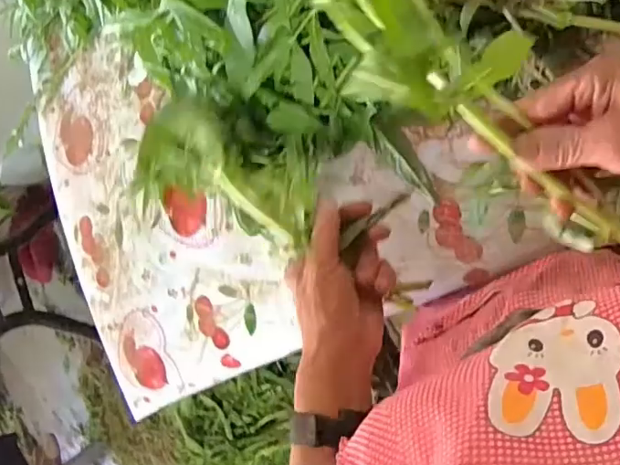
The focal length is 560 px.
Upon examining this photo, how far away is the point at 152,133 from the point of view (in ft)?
1.50

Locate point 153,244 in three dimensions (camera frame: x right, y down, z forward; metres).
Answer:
(-0.189, 0.012, 0.654)

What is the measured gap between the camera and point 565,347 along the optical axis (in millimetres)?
242

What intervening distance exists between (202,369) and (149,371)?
82 millimetres

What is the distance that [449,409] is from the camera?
0.23 m

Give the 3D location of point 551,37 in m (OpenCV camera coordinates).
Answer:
(0.197, -0.173, 0.432)

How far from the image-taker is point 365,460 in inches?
9.89

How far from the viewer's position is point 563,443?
19.2 cm

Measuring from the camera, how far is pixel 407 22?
0.27 m

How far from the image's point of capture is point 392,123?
506 mm

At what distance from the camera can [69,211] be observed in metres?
0.72

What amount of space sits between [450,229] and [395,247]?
5.6 cm

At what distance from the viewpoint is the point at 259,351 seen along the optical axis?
24.18 inches

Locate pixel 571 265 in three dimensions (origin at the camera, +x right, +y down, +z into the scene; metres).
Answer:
(0.175, 0.022, 0.349)
